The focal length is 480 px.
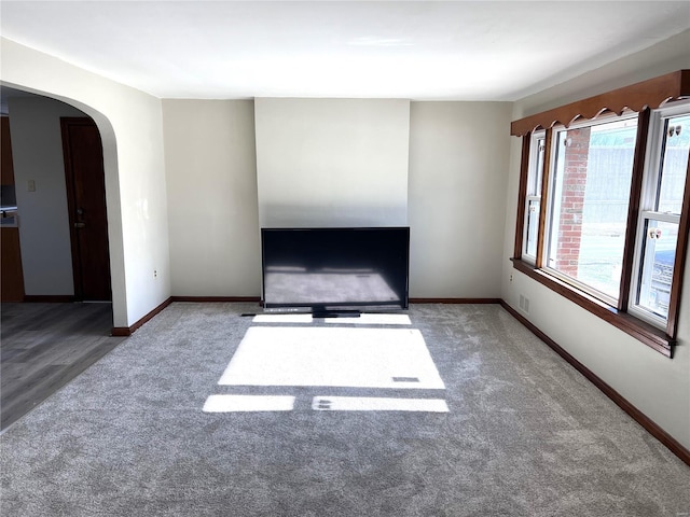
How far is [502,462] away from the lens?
8.33 ft

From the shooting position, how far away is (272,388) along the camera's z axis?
342cm

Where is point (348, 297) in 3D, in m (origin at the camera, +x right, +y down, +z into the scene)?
(0.04, 0.41, 5.01)

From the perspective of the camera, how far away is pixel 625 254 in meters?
3.14

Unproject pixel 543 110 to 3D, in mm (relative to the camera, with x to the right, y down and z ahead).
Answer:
(1819, -1356, 4398)

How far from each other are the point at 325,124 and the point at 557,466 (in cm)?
380

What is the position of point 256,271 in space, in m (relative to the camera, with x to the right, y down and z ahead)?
(-1.02, 0.15, 5.50)

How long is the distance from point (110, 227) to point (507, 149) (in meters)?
4.09

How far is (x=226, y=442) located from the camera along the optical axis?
2.73m

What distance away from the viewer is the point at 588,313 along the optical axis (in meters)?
3.57

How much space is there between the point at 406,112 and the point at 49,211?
4074 mm

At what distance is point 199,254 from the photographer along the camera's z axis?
17.9 feet

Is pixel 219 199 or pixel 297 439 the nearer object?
pixel 297 439

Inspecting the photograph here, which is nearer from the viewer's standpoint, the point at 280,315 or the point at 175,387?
the point at 175,387

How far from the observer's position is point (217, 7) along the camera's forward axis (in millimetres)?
2168

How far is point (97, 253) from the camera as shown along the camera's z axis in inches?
214

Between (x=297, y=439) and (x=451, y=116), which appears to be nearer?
(x=297, y=439)

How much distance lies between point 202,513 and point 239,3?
2.28m

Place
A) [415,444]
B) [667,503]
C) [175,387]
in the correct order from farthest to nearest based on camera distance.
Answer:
[175,387] > [415,444] > [667,503]

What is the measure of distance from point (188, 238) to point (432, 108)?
10.1 ft

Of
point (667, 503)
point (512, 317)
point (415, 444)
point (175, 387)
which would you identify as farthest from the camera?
point (512, 317)

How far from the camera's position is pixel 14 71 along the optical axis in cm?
283

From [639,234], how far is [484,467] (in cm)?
177
